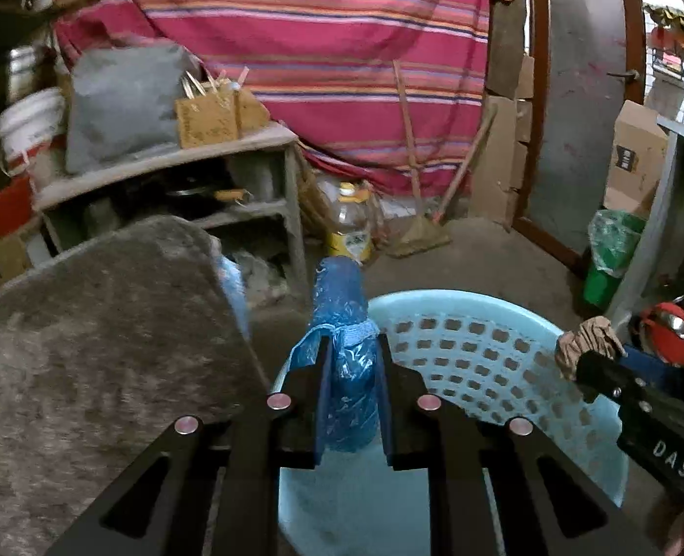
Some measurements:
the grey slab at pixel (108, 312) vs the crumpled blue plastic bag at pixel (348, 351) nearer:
The crumpled blue plastic bag.
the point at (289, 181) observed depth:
744 millimeters.
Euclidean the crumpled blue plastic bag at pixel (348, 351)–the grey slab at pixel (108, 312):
269 millimeters.
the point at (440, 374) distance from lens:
293 millimeters.
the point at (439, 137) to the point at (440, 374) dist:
1263 millimeters.
